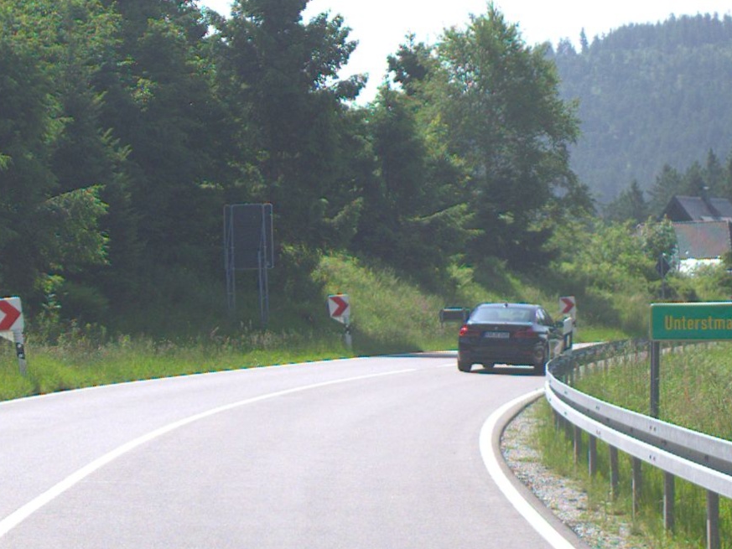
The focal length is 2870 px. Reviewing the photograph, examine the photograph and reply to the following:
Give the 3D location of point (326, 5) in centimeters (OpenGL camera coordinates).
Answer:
(-108, 735, -7930)

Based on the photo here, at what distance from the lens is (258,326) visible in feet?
228

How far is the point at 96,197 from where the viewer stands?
63167 mm

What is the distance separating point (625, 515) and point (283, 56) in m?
59.3

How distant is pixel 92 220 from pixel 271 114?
18.9 m

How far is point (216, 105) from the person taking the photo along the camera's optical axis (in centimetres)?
7812

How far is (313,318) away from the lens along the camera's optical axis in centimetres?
7365

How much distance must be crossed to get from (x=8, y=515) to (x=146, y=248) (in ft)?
164

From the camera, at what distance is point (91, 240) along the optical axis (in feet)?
203

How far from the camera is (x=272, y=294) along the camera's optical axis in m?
74.7

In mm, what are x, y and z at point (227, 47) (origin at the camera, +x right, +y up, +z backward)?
(-3778, 6176, -78720)

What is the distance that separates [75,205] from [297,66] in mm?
16894

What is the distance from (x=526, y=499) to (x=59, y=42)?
4164cm

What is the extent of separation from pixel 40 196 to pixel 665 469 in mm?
41541

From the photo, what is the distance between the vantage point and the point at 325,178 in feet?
258

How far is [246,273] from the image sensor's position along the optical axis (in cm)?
7635

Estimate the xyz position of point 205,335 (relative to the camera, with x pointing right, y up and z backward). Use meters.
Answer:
(-3.73, -1.40, -66.54)

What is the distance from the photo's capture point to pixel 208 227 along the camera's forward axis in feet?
253
